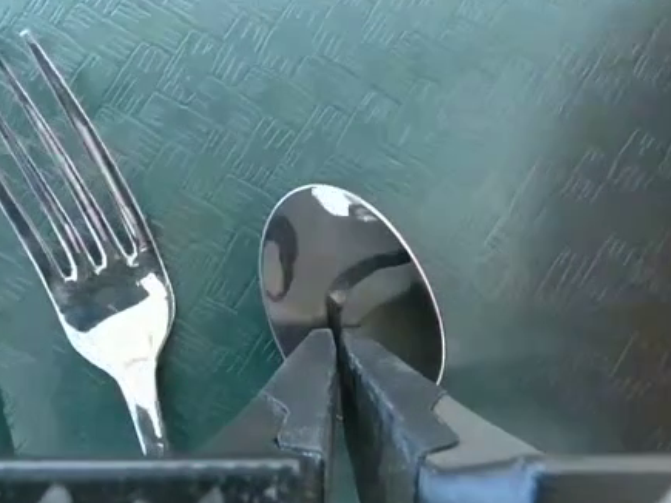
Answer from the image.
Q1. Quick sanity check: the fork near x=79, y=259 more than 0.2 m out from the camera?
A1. no

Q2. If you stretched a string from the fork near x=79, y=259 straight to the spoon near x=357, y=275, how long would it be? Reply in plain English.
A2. roughly 0.065 m

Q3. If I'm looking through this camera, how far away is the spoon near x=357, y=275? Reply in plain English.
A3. It's about 0.117 m away.

